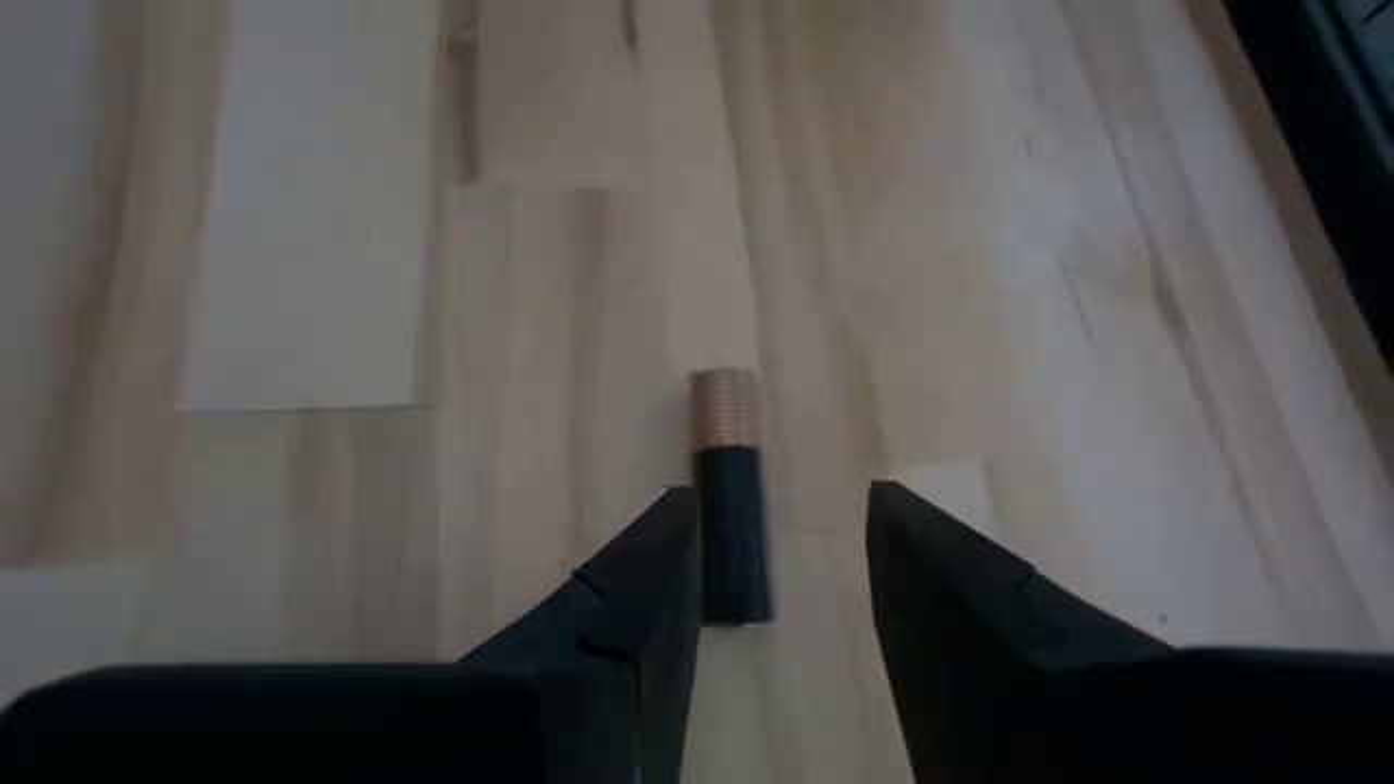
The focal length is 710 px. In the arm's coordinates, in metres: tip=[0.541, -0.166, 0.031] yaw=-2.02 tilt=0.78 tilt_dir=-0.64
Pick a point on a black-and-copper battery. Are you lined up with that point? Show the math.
Black-and-copper battery: at (737, 606)
Where the gripper would land if lowered straight down: (735, 544)
Gap right in the picture ~ 0.001 m
Gap up in the picture ~ -0.011 m
Picture right, in the arm's axes = (cos(yaw), sin(yaw)) = (cos(-2.02), sin(-2.02)) = (-0.434, -0.901)
Picture up, in the arm's axes = (-sin(yaw), cos(yaw)) = (0.901, -0.434)
Move = gap right * picture right + gap up * picture up = 0.001 * (-0.434, -0.901) + (-0.011) * (0.901, -0.434) = (-0.010, 0.004) m
New position = tip + move = (0.541, -0.166) + (-0.010, 0.004) = (0.531, -0.162) m
Length of the move = sqrt((-0.010)**2 + 0.004**2) = 0.011 m
Lined up (within 0.02 m)? 0.011 < 0.02, so yes
